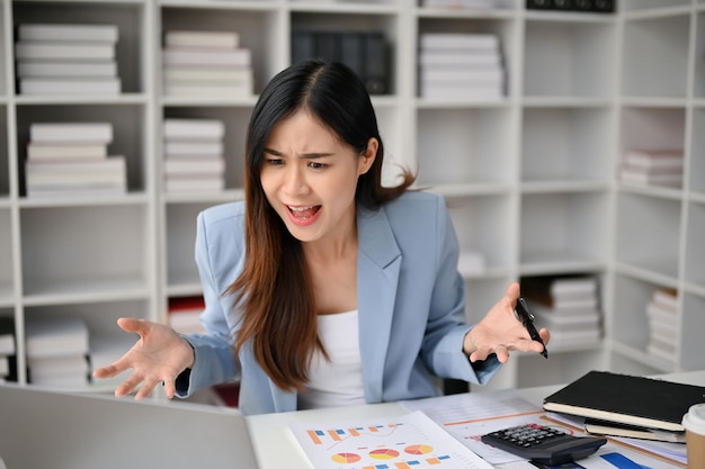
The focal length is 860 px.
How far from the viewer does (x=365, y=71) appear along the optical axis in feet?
10.6

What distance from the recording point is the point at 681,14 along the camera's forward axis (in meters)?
3.05

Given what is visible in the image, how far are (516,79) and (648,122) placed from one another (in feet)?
2.05

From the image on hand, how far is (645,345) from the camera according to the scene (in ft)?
11.6

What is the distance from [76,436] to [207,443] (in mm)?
162

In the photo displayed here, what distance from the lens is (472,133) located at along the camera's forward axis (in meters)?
3.70

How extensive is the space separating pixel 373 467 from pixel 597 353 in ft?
8.66

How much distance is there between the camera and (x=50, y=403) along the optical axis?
42.0 inches

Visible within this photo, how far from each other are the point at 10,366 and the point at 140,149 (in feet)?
3.01

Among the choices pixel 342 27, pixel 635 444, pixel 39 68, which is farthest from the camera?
pixel 342 27

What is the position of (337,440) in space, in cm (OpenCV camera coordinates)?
(-3, 34, 142)

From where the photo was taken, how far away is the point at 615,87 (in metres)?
3.52

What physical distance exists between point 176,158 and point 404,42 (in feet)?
3.13

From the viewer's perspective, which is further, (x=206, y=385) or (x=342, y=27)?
(x=342, y=27)

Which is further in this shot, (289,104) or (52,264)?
(52,264)

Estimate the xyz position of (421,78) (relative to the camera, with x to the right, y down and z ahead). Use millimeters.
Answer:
(269, -609, 3338)

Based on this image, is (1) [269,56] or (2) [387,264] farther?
(1) [269,56]

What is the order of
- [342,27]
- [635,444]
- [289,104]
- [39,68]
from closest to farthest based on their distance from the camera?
[635,444], [289,104], [39,68], [342,27]

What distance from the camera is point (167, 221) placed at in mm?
3393

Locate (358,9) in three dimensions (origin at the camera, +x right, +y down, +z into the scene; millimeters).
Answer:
(23, -823, 3137)

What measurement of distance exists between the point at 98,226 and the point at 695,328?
7.50 ft

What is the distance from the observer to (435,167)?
3.67 meters

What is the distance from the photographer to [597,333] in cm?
364
